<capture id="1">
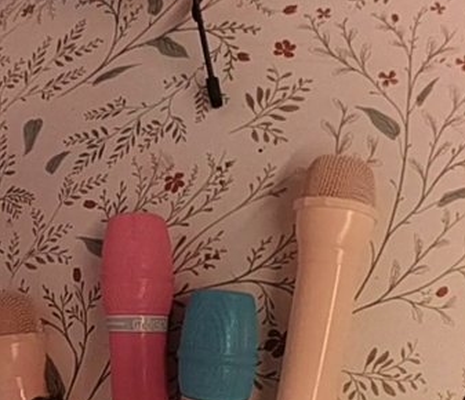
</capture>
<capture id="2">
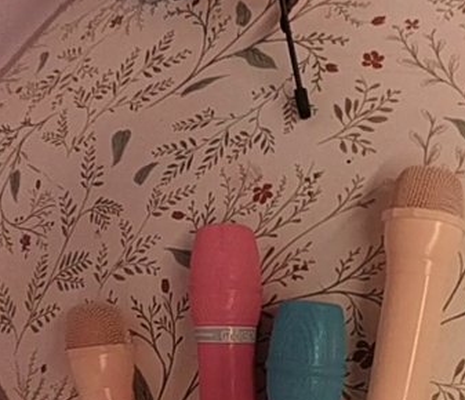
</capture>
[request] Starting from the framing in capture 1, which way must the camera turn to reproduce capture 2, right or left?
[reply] left
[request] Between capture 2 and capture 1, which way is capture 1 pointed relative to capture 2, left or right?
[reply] right
